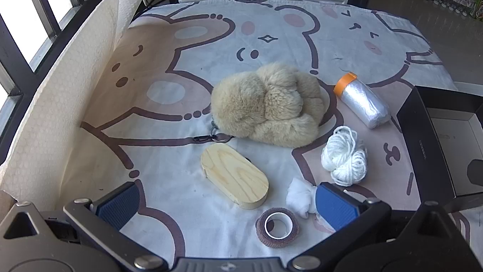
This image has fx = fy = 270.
(1) width check, the wooden oval block vs 7 cm: is it wider
Write 1 for yes and 0 for no.
Solution: 0
(2) Measure the straight-line distance from the beige fluffy plush @ (269, 104) to the paper sheet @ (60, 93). Report lengths in cm.
Solution: 25.7 cm.
(3) Distance from the white cotton wad @ (300, 196) to the empty black box @ (450, 144) in cm?
Solution: 30.3 cm.
(4) What's the depth to the beige fluffy plush in cm?
Solution: 31.5 cm.
